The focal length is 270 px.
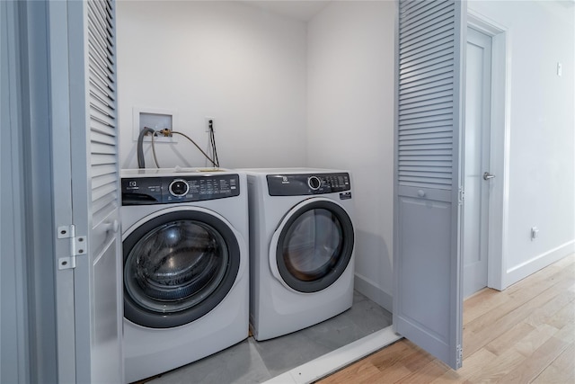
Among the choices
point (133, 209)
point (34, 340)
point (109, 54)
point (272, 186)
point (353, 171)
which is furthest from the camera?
point (353, 171)

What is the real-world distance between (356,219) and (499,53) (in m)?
1.60

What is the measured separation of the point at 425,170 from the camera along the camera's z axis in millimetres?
1371

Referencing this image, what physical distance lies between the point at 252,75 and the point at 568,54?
298 centimetres

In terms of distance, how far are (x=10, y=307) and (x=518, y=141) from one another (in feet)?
9.66

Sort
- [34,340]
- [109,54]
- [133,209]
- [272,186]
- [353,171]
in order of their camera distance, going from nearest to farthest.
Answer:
[34,340] → [109,54] → [133,209] → [272,186] → [353,171]

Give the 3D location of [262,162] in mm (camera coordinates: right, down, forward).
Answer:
(-221, -265, 2443)

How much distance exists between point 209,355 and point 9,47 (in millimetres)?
1440

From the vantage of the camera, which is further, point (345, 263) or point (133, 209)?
point (345, 263)

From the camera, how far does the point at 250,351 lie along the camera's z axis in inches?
57.4

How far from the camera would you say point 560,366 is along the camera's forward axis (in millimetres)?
1320

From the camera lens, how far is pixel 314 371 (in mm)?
1295

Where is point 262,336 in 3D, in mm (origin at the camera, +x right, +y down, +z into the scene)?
(-138, 806, 1521)

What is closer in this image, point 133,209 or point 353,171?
point 133,209

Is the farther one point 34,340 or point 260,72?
point 260,72

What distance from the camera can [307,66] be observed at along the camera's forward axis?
2.62 m

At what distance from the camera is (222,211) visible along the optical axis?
1.36 meters

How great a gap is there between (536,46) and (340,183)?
215cm

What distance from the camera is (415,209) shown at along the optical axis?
144cm

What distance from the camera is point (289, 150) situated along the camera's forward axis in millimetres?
2586

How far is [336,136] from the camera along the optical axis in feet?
7.53

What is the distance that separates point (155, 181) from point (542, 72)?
3122mm

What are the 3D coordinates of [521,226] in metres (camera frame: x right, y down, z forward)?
(1.92, 0.28, 2.24)
